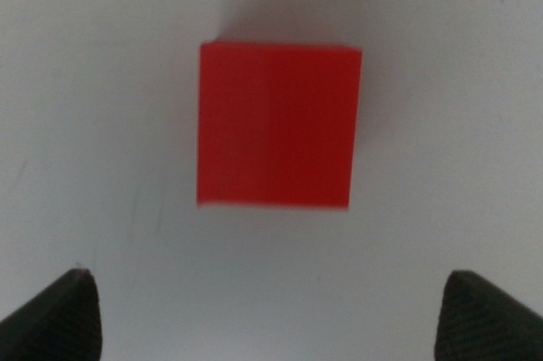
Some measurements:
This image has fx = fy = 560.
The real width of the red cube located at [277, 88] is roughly 1.8in.
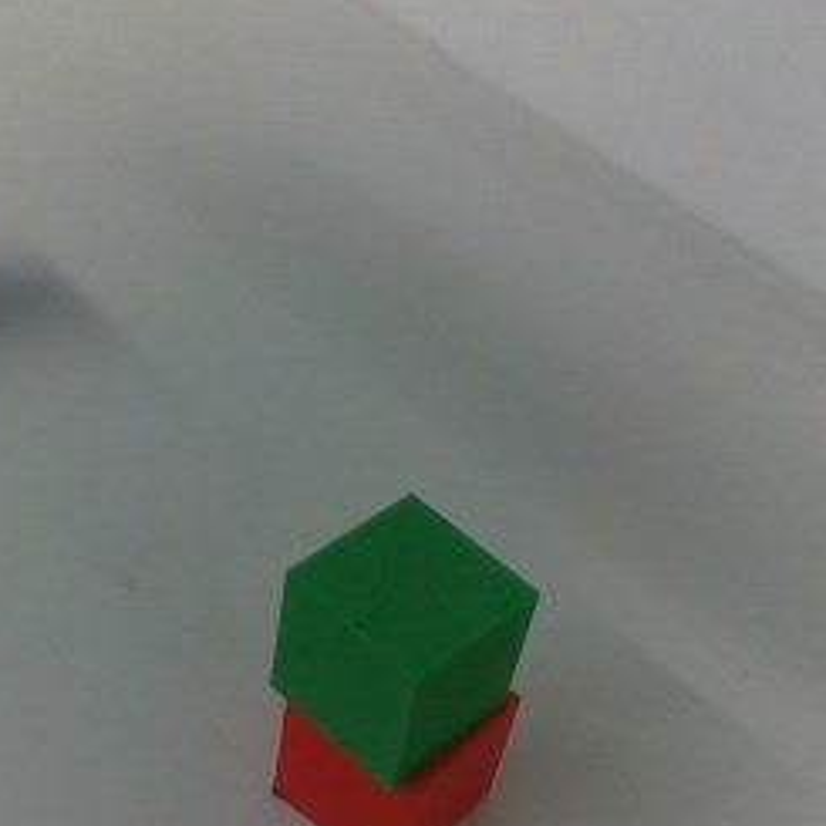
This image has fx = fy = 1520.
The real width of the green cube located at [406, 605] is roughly 2.6in.
